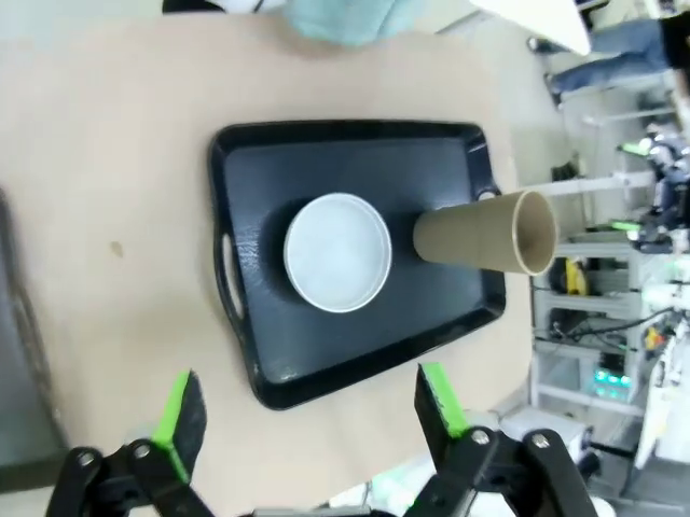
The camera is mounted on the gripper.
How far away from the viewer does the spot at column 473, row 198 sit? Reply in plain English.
Looks like 54.4 centimeters.
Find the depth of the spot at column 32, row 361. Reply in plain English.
It's 27.6 centimeters away.
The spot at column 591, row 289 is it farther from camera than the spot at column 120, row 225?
Yes.
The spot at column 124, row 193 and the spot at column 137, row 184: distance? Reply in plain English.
Around 1.5 centimeters.
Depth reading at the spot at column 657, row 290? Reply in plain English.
Approximately 146.7 centimeters.
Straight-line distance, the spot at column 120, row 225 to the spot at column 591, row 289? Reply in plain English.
Close to 254.2 centimeters.
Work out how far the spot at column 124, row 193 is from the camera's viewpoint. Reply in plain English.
About 32.3 centimeters from the camera.
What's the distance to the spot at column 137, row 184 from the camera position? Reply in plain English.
Around 32.8 centimeters.
